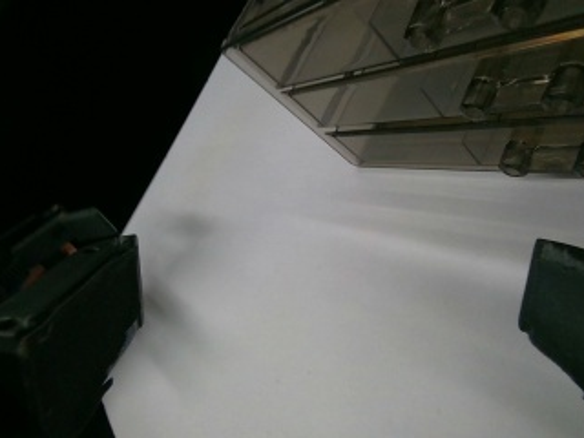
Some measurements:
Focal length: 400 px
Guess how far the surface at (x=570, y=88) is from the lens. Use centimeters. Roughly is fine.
11 centimeters or so.
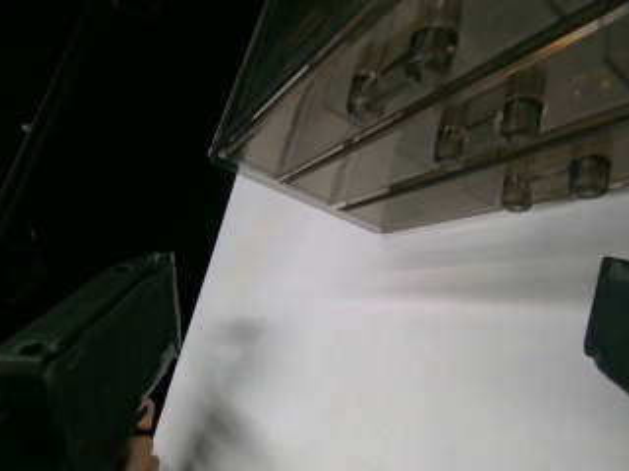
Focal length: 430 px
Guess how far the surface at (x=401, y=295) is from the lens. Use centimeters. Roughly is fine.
22 centimeters or so.
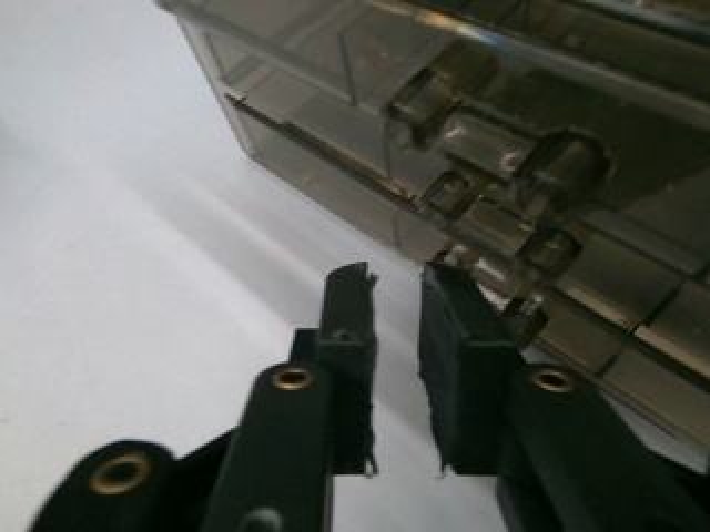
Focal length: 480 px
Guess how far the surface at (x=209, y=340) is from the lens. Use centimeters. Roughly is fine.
17 centimeters or so.
